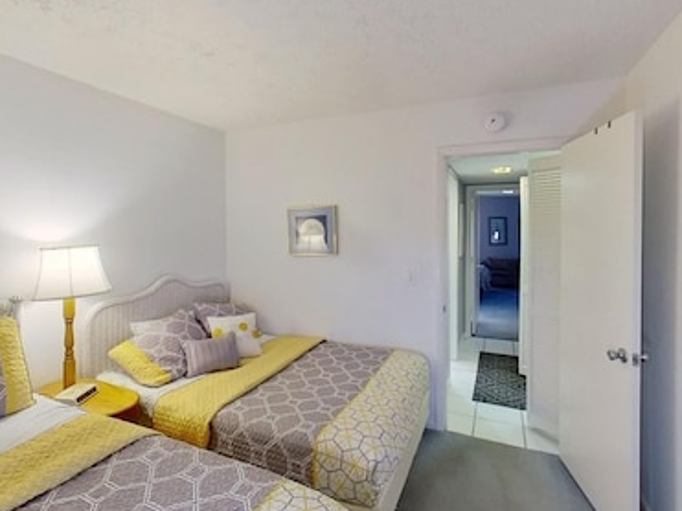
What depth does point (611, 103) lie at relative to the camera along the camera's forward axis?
2356 millimetres

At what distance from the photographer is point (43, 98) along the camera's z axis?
1.98 m

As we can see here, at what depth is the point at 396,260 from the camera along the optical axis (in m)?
2.92

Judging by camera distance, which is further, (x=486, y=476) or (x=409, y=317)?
(x=409, y=317)

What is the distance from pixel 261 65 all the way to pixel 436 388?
2402mm

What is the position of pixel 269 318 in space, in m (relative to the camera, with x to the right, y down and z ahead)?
(-0.63, 0.53, 3.34)

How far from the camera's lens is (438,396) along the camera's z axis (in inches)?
112

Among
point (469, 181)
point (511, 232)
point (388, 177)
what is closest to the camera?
point (388, 177)

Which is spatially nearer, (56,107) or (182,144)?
(56,107)

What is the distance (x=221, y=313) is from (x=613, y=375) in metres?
2.39

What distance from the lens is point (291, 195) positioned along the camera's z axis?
3.18 meters

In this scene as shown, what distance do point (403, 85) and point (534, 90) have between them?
862 millimetres

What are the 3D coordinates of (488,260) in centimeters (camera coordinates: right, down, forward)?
(329, 6, 895)

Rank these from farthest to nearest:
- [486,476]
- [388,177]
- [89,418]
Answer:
[388,177], [486,476], [89,418]

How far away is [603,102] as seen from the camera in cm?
237

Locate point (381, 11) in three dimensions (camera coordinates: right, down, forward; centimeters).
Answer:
(16, -101, 153)

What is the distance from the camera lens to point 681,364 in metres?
1.70

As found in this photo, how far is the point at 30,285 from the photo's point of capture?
6.64 feet

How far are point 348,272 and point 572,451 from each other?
175 centimetres

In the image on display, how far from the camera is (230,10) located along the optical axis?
4.81 ft

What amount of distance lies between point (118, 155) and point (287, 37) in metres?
1.47

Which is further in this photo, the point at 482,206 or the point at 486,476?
the point at 482,206

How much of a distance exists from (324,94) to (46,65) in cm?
158
